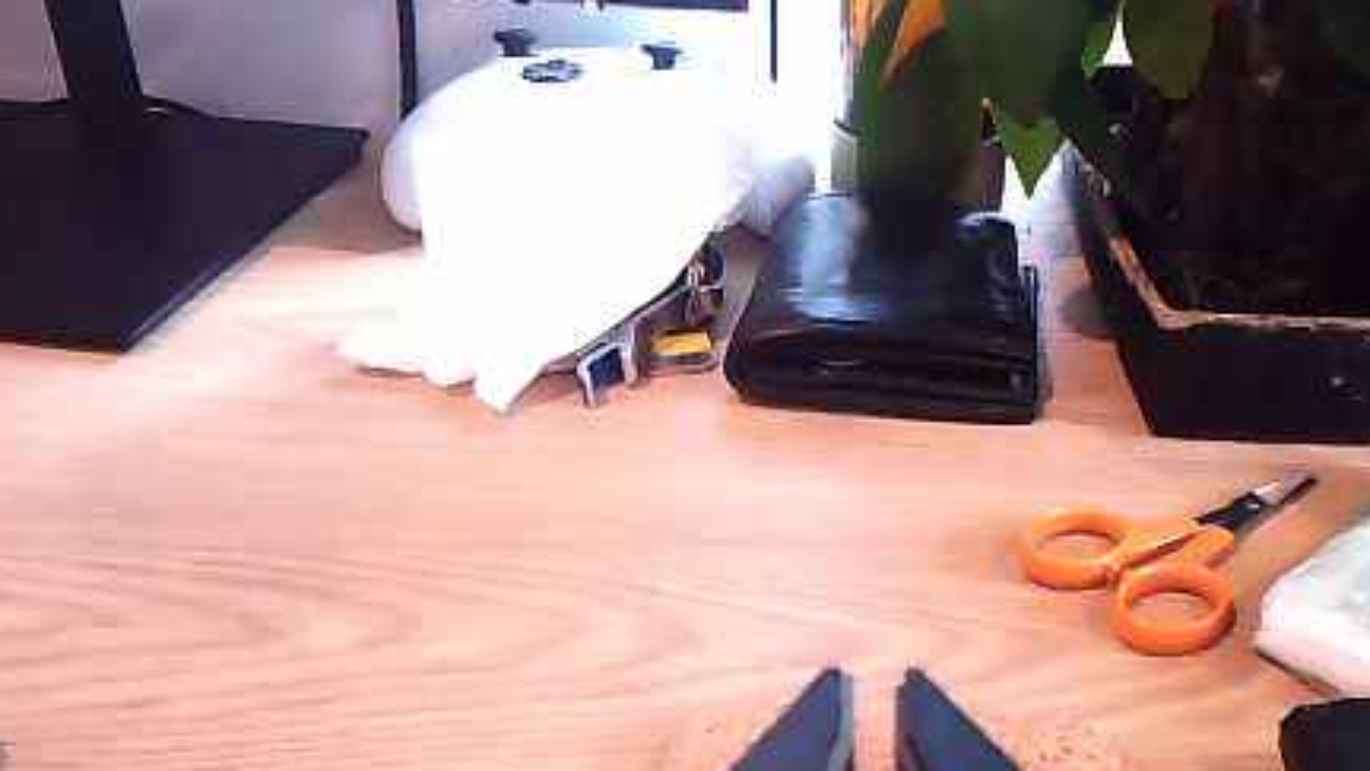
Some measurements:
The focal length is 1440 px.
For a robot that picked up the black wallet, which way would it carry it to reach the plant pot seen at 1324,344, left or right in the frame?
right

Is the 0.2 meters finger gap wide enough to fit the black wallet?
yes

